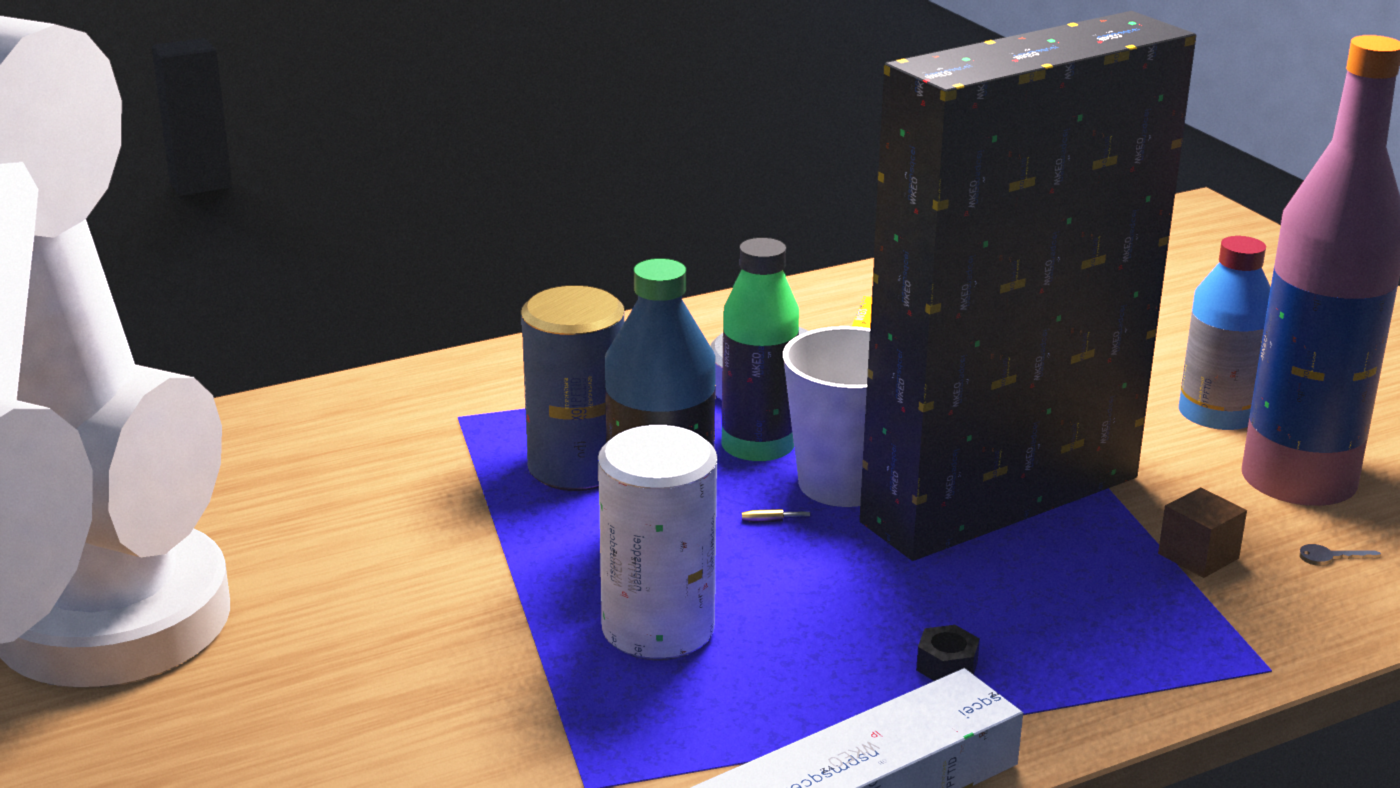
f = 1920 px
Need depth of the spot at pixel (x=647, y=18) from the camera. 512.5 centimeters
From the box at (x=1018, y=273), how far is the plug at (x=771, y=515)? 22.5 centimeters
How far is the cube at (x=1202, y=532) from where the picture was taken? 116.9 centimeters
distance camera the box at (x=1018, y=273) 113.9 centimeters
